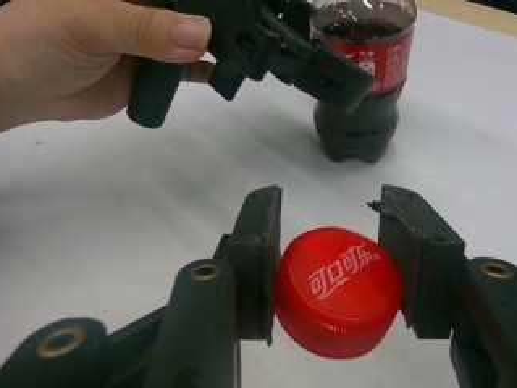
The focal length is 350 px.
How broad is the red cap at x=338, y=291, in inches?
Probably around 1.1 inches.
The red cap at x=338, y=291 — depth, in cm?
Somewhere near 7.8 centimeters.
